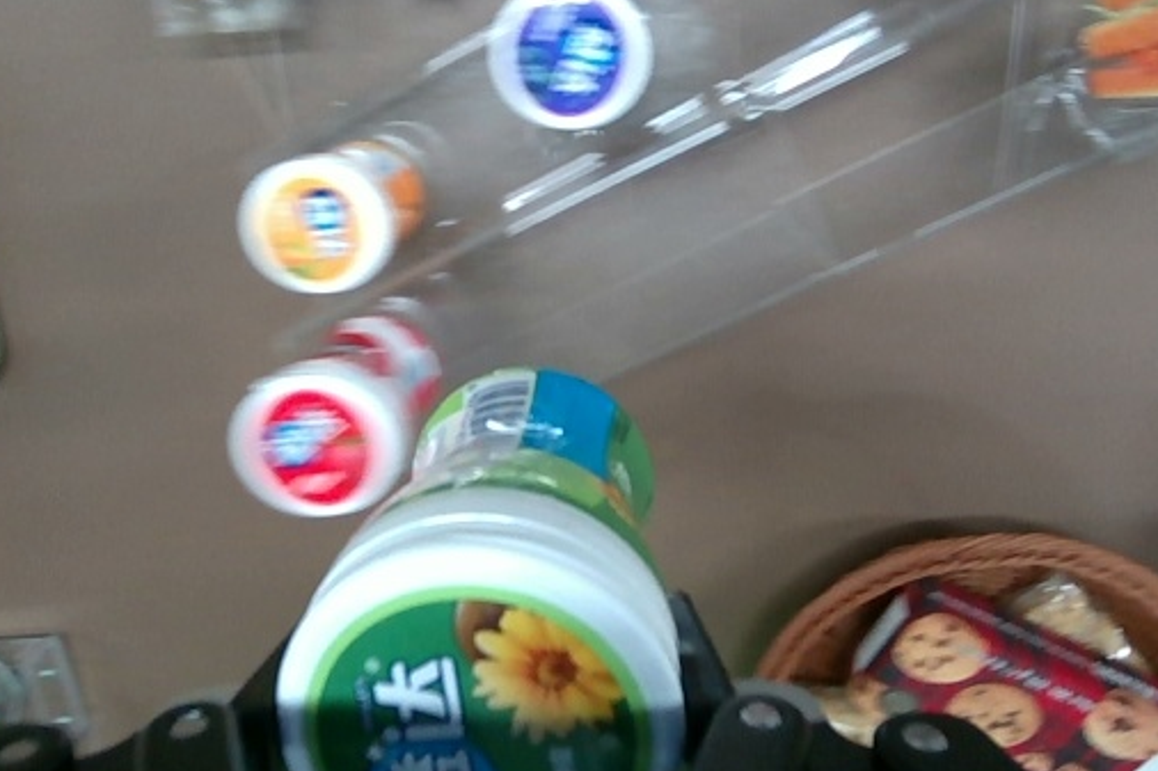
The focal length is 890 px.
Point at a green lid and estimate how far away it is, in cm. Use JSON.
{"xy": [481, 719], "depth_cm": 11.4}
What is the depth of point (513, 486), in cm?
13.0
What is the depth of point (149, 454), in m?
0.58
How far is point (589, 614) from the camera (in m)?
0.11
